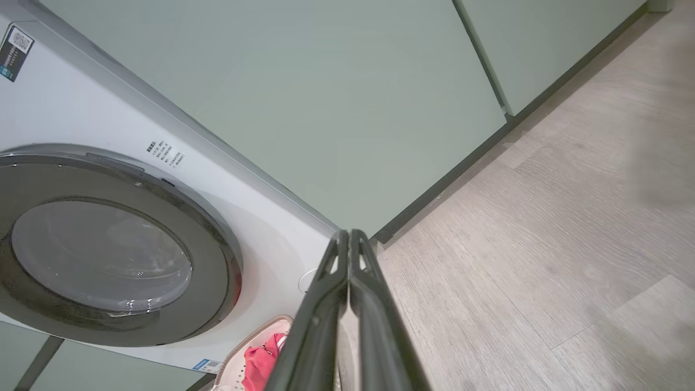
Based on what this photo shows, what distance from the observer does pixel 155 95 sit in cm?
38.4

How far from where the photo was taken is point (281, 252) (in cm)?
59.6

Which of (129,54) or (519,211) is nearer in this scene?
(129,54)

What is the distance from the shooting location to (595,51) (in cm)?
52.0

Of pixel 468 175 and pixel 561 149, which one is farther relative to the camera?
pixel 468 175

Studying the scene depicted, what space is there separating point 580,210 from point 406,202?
1.049 ft

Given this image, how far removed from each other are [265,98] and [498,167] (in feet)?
1.765

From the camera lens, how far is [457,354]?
0.472m

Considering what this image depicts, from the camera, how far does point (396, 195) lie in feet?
1.974

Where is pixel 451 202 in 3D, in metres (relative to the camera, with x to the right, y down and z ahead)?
(0.259, -0.038, 0.669)

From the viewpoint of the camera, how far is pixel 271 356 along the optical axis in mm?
593

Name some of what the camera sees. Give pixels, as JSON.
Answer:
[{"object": "dark sticker", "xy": [15, 45]}]

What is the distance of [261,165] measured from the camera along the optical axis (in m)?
0.486

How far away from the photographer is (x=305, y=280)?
669 millimetres

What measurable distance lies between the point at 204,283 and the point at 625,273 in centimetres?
73.5

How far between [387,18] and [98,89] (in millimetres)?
434

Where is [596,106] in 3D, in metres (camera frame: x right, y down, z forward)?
(0.525, -0.237, 0.538)

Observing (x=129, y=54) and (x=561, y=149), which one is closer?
(x=129, y=54)
